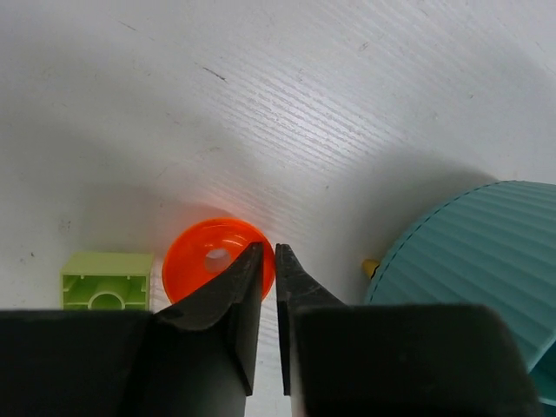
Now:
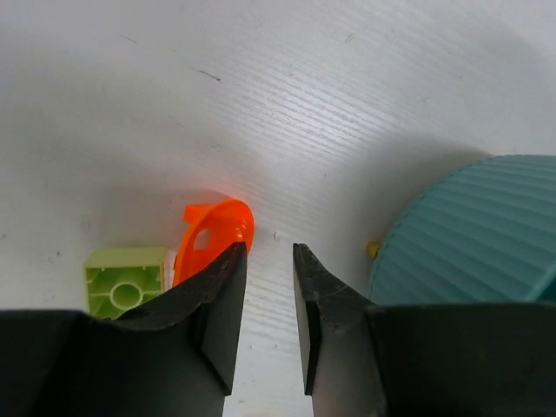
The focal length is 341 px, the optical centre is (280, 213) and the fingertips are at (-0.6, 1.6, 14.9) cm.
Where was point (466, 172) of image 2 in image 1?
[470, 195]
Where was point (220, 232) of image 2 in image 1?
[214, 242]
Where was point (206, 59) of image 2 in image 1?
[211, 55]
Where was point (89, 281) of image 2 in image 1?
[65, 289]
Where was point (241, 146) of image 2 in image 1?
[241, 151]
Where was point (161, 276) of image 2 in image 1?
[146, 287]
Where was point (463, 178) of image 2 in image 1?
[467, 201]
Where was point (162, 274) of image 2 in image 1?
[148, 284]
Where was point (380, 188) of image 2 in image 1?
[382, 204]
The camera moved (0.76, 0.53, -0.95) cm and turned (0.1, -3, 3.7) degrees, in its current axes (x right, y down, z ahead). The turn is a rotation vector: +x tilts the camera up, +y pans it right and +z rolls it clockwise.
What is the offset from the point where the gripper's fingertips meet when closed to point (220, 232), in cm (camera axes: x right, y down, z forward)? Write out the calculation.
Same point in image 1: (214, 242)
Lens distortion: small
Without the rotation = (214, 242) rotated by (-0.1, 3, -3.7) degrees = (234, 246)
Parallax in x = 234 − 220 = 14 px
Pixels from centre = 234 − 280 = -46 px
Depth = (focal length × move right − pixels from centre × move ahead) ÷ parallax = (341 × 0.76 − (-46) × (-0.95)) ÷ 14 = (259.16 − 43.7) ÷ 14 = 215.46 ÷ 14 = 15.4 cm
Right of the camera = (x − centre x) × depth ÷ focal length = (220 − 280) × 15.4 ÷ 341 = -2.7 cm
Down from the camera = (y − centre y) × depth ÷ focal length = (232 − 213) × 15.4 ÷ 341 = 0.9 cm
Offset = (right, down, depth) − fingertips = (-2.7, 0.9, 15.4) − (-0.6, 1.6, 14.9) = (-2.1, -0.7, 0.5) cm
Between the fingers? maybe
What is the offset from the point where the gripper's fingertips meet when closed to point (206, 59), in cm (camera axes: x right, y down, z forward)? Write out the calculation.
Same point in image 1: (211, 55)
Lens distortion: small
Without the rotation = (211, 55) rotated by (-0.1, 3, -3.7) degrees = (220, 61)
Parallax in x = 220 − 206 = 14 px
Pixels from centre = 220 − 280 = -60 px
Depth = (focal length × move right − pixels from centre × move ahead) ÷ parallax = (341 × 0.76 − (-60) × (-0.95)) ÷ 14 = (259.16 − 57) ÷ 14 = 202.16 ÷ 14 = 14.4 cm
Right of the camera = (x − centre x) × depth ÷ focal length = (206 − 280) × 14.4 ÷ 341 = -3.1 cm
Down from the camera = (y − centre y) × depth ÷ focal length = (59 − 213) × 14.4 ÷ 341 = -6.5 cm
Offset = (right, down, depth) − fingertips = (-3.1, -6.5, 14.4) − (-0.6, 1.6, 14.9) = (-2.5, -8.1, -0.5) cm
Between the fingers? no
